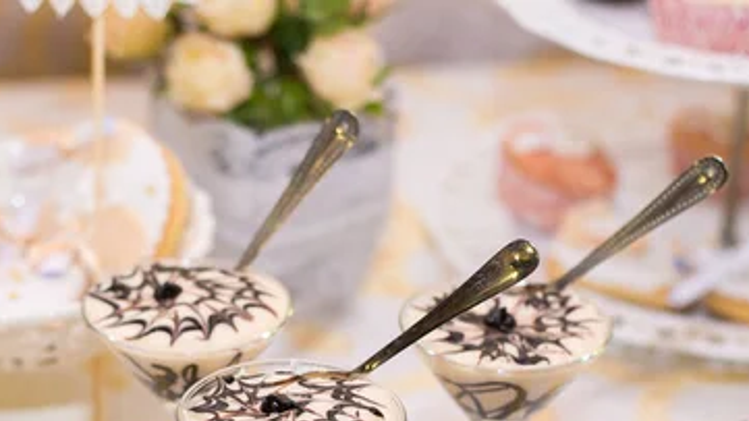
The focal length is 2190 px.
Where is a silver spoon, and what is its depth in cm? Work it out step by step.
Pixel: (451, 305)
Endpoints: (276, 384), (536, 251)
Size in the image = √((536 - 276)² + (384 - 251)²) = 292 px
True size ≈ 10.3 cm
Distance = focal length · true size / size in the image = 2190 · 10.3 / 292 = 77.2 cm
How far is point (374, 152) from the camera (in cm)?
102.6
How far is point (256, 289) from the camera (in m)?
0.861
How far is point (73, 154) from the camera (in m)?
1.022
